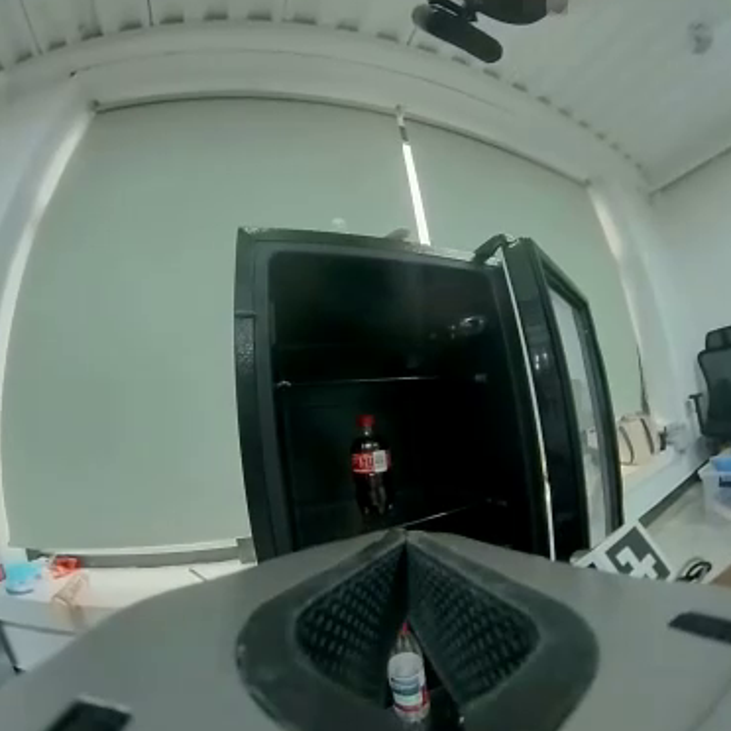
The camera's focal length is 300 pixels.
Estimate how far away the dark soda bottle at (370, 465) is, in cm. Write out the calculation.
True size ≈ 16.1 cm
Edges: (367, 415), (374, 517)
Apparent size = sqrt((374 - 367)^2 + (517 - 415)^2) = 102 px
Depth = focal length * true size / apparent size = 300 * 16.1 / 102 = 47.4 cm
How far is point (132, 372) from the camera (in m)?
0.779
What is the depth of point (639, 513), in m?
1.161
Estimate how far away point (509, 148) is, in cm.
151.2
